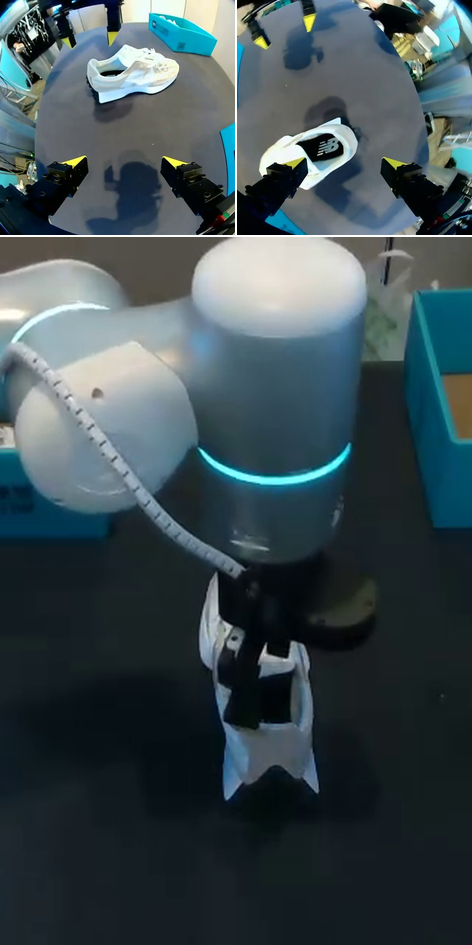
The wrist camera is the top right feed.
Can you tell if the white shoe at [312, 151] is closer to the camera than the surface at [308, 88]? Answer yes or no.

yes

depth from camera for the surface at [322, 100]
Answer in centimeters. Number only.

26.0

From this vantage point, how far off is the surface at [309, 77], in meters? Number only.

0.255

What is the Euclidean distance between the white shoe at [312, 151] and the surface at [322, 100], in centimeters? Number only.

13.2

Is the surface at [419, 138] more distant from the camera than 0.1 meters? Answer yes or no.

yes

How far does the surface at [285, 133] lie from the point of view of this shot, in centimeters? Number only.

23.5

